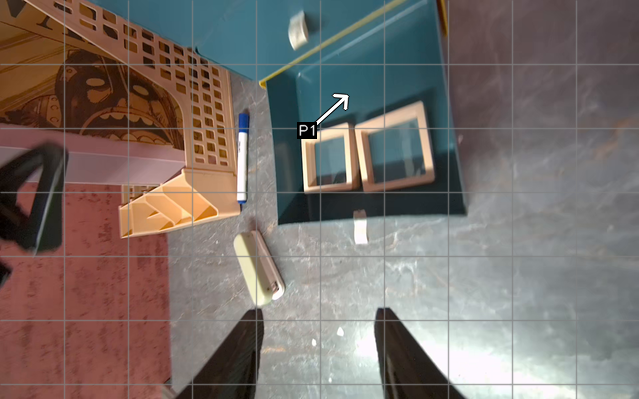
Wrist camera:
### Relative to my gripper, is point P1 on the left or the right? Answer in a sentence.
With respect to the fingers, point P1 is located on the right.

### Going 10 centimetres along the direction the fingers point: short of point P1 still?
yes

